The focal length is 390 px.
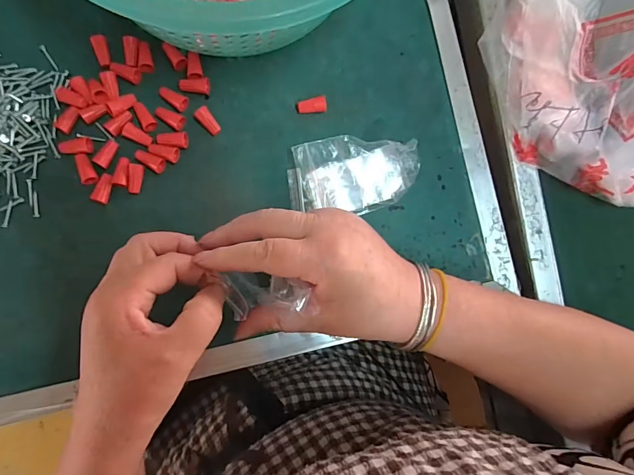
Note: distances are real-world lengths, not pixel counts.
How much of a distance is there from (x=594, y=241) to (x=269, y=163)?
0.29m

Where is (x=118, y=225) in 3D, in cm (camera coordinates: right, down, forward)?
(-15.6, -0.9, 29.6)

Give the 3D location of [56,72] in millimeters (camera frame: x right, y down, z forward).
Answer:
(-206, -130, 295)

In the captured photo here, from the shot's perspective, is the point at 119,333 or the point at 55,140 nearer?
the point at 119,333

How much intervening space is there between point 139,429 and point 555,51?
1.215 feet

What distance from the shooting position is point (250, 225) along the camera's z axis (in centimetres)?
24.1

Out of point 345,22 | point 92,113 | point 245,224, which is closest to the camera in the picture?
point 245,224

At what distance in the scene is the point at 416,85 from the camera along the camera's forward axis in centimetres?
34.2

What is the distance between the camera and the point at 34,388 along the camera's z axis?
11.23 inches

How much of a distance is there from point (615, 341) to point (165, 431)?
1.264 ft

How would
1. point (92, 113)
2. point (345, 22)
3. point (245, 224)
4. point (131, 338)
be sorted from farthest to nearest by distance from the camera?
point (345, 22), point (92, 113), point (245, 224), point (131, 338)

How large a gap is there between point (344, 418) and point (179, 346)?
0.16 metres

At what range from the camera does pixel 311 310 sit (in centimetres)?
23.0

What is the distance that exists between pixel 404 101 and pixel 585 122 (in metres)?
0.14

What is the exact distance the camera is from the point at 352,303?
23.1 cm

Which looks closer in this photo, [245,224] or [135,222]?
[245,224]

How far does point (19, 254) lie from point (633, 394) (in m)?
0.45

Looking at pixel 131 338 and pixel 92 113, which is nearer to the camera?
pixel 131 338

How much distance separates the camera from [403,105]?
1.111 ft

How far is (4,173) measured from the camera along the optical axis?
0.28 m

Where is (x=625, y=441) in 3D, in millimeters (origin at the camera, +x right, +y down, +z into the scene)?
(191, 127, 250)

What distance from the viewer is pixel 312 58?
32.8 centimetres

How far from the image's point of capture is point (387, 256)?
249mm
